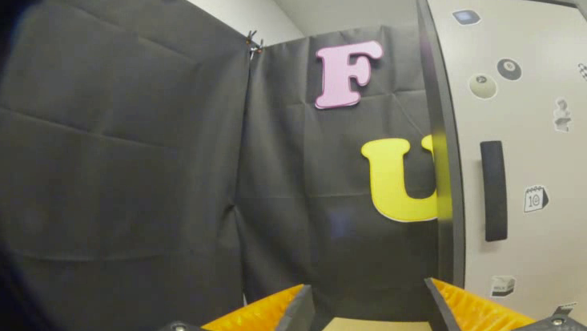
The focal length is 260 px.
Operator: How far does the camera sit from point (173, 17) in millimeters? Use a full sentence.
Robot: In camera coordinates, point (173, 17) has a depth of 837mm.
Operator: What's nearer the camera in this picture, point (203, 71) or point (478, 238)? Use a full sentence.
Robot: In the comparison between point (203, 71) and point (478, 238), the closer to the camera is point (478, 238).
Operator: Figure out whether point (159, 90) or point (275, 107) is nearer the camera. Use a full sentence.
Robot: The nearer to the camera, of point (275, 107) and point (159, 90), is point (159, 90).
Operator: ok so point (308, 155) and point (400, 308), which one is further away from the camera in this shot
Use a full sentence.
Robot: Comparing how far point (308, 155) and point (400, 308) are from the camera, the farther is point (308, 155).
